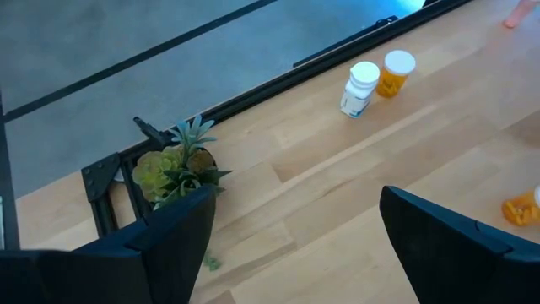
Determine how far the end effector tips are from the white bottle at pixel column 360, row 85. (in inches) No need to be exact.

13 in.

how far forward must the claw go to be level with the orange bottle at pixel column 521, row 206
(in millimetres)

212 mm.

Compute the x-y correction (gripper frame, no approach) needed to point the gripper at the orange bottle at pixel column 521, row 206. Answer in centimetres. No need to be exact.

Right: 31 cm, down: 13 cm.

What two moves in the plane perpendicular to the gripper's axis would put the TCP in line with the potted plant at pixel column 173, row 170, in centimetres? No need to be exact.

Left: 13 cm, down: 7 cm.

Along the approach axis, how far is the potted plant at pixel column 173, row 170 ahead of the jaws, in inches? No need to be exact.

8 in.

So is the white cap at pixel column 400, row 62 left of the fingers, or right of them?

Right.

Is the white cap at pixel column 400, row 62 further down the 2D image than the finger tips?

No.

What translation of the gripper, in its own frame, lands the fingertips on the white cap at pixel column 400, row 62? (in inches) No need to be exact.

Right: 7 in, up: 2 in, forward: 13 in.

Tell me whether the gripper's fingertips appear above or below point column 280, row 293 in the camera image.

Above.

